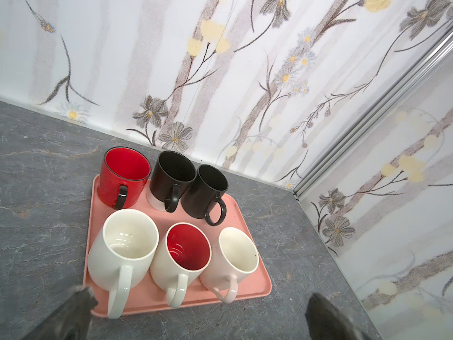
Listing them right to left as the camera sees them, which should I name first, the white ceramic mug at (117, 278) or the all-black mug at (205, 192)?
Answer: The all-black mug
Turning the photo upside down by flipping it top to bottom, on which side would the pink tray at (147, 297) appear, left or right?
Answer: Left
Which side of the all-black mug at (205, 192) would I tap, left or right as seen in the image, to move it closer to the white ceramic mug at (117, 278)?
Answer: Right
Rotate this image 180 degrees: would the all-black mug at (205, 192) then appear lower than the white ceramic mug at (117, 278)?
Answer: Yes
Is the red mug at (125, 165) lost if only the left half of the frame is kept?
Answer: No
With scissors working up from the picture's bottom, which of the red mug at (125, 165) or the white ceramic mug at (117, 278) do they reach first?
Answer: The white ceramic mug
